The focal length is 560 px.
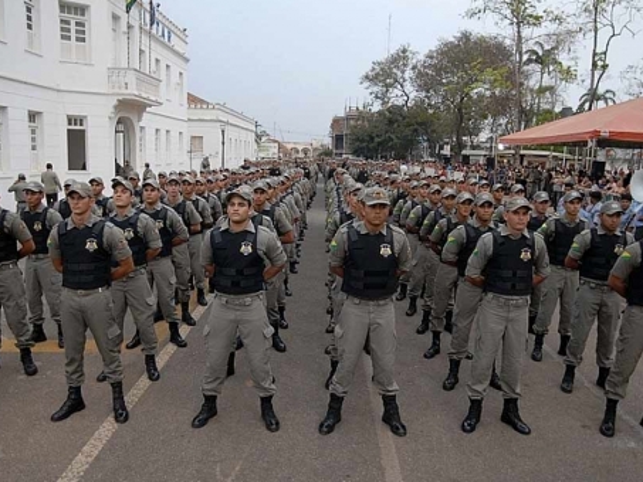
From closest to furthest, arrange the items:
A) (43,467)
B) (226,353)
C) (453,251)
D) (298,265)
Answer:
(43,467) → (226,353) → (453,251) → (298,265)

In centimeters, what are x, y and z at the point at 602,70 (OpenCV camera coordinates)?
(1551, -944, 3123)

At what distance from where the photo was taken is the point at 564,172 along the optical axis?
26.7 m

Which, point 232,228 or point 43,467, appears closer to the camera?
point 43,467

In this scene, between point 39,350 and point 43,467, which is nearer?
point 43,467

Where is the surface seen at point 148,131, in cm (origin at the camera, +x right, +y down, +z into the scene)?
(-948, -602, 3069)

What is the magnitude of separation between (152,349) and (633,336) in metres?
4.81

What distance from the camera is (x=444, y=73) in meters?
41.9

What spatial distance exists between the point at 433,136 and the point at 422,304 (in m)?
44.4

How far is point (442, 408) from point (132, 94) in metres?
21.0

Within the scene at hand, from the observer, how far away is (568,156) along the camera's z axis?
44286 millimetres

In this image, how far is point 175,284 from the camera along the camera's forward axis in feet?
25.5

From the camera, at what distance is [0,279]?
599 centimetres

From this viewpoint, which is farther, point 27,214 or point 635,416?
point 27,214

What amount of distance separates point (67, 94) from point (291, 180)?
35.0 feet

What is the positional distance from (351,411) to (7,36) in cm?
1791

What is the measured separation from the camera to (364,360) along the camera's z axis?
6.99m

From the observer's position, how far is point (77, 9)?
2185 cm

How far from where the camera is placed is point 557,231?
24.0ft

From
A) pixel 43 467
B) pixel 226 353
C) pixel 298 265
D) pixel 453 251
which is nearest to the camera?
pixel 43 467

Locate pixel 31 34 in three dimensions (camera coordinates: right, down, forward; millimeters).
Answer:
(-10229, -7295, 19760)

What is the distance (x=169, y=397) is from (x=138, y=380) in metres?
0.60

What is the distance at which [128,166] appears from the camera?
77.6 feet
